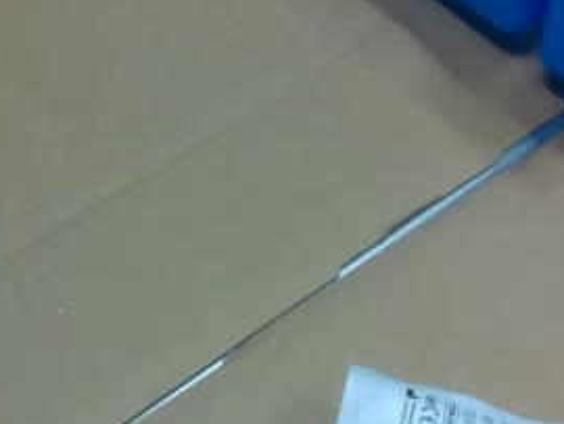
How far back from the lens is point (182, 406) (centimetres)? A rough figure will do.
40 centimetres
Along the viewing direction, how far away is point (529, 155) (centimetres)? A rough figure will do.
48 centimetres
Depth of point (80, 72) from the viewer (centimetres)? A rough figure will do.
49 centimetres
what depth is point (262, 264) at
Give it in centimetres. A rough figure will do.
44 centimetres
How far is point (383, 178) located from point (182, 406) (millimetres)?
118 millimetres
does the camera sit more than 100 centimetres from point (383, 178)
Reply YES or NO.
NO
